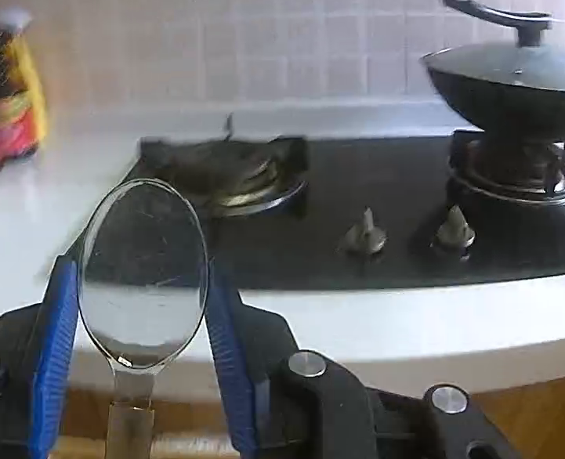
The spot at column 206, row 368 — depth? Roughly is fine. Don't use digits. thirty-six centimetres
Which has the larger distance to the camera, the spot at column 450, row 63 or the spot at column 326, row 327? the spot at column 450, row 63
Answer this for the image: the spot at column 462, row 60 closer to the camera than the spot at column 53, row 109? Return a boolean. true
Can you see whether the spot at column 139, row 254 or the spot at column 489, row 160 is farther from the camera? the spot at column 489, row 160
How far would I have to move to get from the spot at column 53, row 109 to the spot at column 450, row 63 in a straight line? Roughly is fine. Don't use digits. seventy-three centimetres
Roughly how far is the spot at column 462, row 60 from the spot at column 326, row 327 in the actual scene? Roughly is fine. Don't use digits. thirty-eight centimetres
